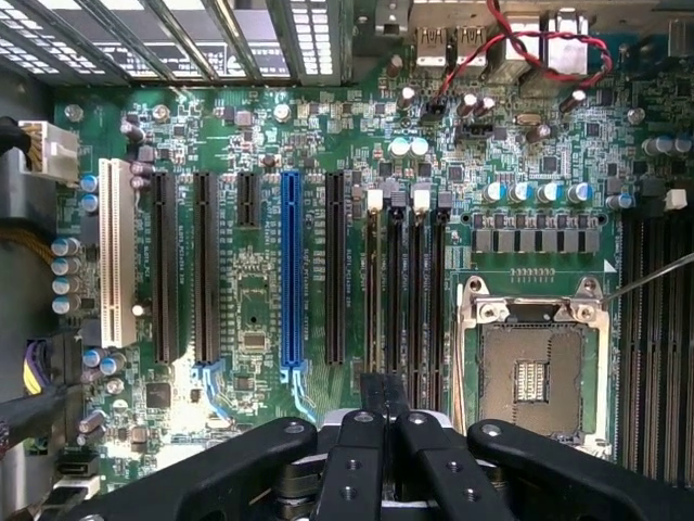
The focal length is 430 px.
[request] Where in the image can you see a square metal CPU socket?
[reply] (534,363)
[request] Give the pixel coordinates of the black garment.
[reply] black garment not visible
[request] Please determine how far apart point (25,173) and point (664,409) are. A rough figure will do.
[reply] 0.31 metres
